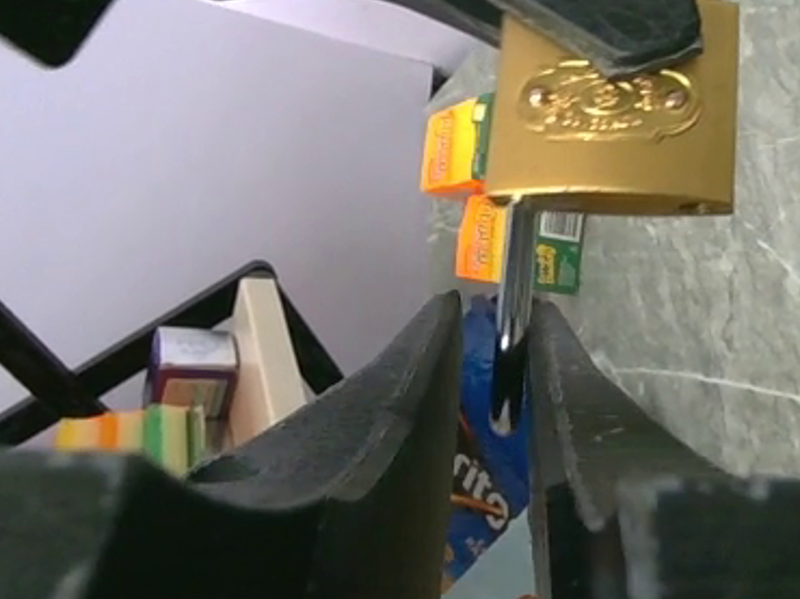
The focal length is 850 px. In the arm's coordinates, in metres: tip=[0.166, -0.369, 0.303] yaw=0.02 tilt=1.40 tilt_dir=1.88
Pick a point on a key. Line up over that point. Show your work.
Key: at (515, 284)
Going straight down, the gripper lands: right of the picture
Error right in the picture: about 0.014 m (as if seen from straight overhead; perspective puts the point's pixel left of the landing spot)
Error up in the picture: about 0.003 m
Picture right, in the arm's axes = (cos(yaw), sin(yaw)) = (cos(0.02), sin(0.02)) = (1.000, 0.020)
Picture up, in the arm's axes = (-sin(yaw), cos(yaw)) = (-0.020, 1.000)
Move = error right * picture right + error up * picture up = 0.014 * (1.000, 0.020) + 0.003 * (-0.020, 1.000) = (0.014, 0.003) m
Target = tip + move = (0.166, -0.369) + (0.014, 0.003) = (0.180, -0.366) m
Length of the move = sqrt(0.014^2 + 0.003^2) = 0.014 m
Lined up before the move (within 0.02 m)? 0.014 < 0.02, so yes
